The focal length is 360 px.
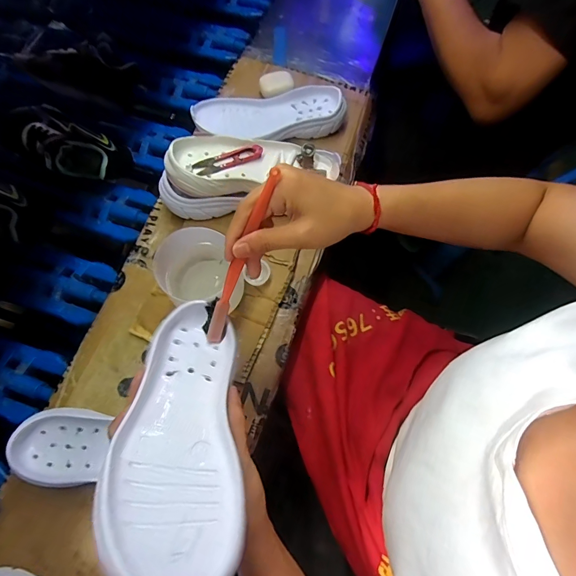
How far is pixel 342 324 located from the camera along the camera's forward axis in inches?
20.59

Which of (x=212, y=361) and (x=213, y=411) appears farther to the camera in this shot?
(x=212, y=361)

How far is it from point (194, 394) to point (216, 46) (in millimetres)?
731

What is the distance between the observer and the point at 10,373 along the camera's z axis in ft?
1.574

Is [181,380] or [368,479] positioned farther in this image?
[368,479]

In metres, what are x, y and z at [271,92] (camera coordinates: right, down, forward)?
(-0.029, -0.335, 0.618)

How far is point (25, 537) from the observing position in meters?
0.380

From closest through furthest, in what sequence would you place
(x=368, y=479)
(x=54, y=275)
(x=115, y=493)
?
1. (x=115, y=493)
2. (x=368, y=479)
3. (x=54, y=275)

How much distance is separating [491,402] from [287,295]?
11.40 inches

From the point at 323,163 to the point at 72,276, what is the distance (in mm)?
408

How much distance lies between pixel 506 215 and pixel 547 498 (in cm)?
25.2

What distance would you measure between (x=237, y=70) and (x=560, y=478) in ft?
2.336

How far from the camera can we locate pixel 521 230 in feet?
1.190

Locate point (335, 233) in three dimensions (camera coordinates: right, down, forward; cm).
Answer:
(3.8, -4.4, 29.1)

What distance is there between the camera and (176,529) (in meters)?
0.217

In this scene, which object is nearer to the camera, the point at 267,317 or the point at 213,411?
the point at 213,411

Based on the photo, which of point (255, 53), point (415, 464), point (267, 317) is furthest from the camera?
point (255, 53)

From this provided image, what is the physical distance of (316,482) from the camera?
45.1 centimetres

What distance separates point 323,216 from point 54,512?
16.90 inches

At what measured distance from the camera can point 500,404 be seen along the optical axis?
0.796ft

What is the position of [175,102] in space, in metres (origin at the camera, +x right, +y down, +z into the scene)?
(-0.208, -0.342, 0.665)

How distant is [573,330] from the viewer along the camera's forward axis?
236 mm

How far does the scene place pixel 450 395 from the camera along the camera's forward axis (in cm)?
27.5
